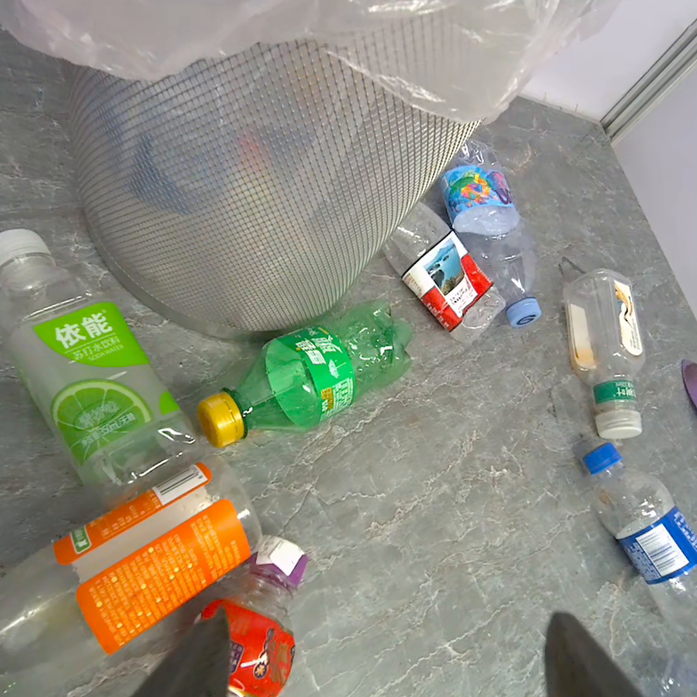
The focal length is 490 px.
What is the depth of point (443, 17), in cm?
15.1
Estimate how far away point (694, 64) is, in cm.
73.8
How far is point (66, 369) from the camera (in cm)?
25.4
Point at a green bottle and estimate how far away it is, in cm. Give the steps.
Location: (344, 356)
Edge pixels: (284, 336), (328, 417)
Apparent size = √((328 − 284)² + (417 − 336)²) = 92 px
Real size ≈ 5.8 cm
Distance from the camera = focal length × real size ÷ apparent size = 490 × 5.8 ÷ 92 = 30.9 cm
